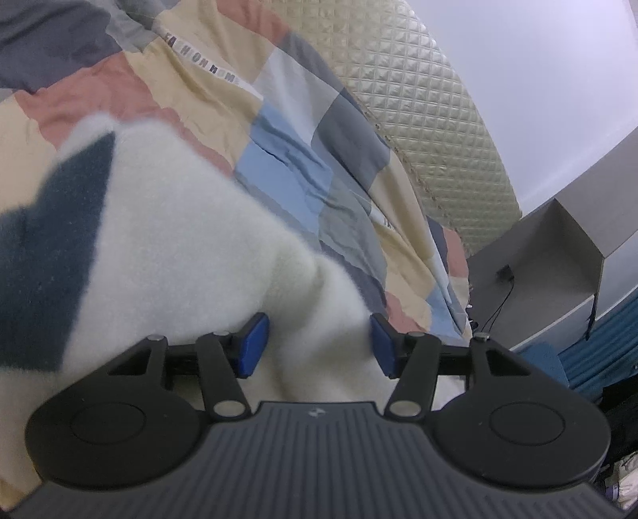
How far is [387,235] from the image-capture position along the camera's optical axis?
0.638 meters

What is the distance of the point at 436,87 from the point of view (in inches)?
34.55

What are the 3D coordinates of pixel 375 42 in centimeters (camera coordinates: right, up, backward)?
(18.0, 66.9, -77.5)

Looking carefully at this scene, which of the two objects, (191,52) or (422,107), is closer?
(191,52)

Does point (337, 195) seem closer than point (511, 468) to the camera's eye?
No

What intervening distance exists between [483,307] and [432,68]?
4.501 feet

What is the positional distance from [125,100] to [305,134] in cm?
38.2

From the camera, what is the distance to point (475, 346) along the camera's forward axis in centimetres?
8.7

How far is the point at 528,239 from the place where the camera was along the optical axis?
140.2 cm

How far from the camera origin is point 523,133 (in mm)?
1080

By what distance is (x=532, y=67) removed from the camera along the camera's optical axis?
2.834 feet

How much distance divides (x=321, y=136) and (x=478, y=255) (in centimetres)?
123.4

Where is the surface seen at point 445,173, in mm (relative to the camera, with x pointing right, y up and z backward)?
(501, 311, -1086)

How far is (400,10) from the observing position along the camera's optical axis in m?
0.701

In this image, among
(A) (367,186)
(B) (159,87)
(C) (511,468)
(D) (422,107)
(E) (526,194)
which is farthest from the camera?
(E) (526,194)

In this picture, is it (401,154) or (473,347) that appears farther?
(401,154)

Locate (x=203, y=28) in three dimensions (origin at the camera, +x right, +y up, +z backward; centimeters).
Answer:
(-22.1, 42.6, -42.0)

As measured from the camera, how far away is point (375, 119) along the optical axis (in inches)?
37.16

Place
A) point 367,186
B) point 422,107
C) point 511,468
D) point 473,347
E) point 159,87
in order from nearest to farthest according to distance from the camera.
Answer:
1. point 511,468
2. point 473,347
3. point 159,87
4. point 367,186
5. point 422,107

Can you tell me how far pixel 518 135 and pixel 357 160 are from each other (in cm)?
104.1

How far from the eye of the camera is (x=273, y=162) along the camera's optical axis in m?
0.469

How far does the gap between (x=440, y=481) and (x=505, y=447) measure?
0.017 metres

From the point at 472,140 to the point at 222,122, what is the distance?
3.245 feet
